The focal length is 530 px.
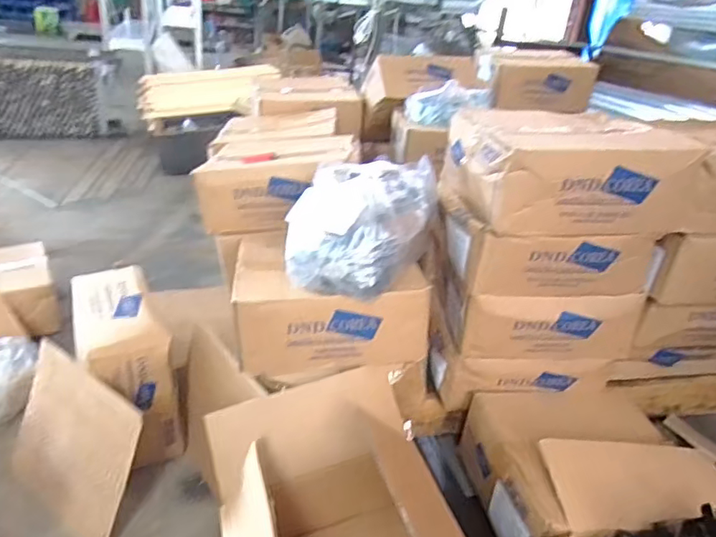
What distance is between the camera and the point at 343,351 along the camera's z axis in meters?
0.880

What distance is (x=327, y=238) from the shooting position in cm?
81.2

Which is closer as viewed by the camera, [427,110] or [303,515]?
[303,515]

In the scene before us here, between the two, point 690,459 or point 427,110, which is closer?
point 690,459

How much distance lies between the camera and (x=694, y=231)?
88.1 cm

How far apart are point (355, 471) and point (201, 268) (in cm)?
114.4

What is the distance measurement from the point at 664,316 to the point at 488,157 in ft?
1.482

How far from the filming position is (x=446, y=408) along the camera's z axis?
101.0 centimetres

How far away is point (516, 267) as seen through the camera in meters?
0.848

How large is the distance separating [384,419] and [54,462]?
581mm

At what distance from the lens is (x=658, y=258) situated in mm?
914

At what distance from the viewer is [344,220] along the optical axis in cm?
81.3

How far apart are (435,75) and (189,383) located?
1172 millimetres

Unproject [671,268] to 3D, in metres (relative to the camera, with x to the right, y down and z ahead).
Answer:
(0.539, -0.001, 0.915)

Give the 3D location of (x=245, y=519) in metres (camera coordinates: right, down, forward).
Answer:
(-0.157, 0.348, 0.737)

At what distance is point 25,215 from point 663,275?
7.113 ft

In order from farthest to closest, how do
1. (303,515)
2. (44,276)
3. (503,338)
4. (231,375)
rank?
(44,276) → (231,375) → (503,338) → (303,515)

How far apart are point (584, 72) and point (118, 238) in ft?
5.597

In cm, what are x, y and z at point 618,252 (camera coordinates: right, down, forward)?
(42.4, -2.6, 86.4)

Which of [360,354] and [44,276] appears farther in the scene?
[44,276]

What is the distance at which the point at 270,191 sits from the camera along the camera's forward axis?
104.1 centimetres

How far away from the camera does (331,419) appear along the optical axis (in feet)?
2.822

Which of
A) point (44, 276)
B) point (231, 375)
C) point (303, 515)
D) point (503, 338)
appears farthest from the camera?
point (44, 276)
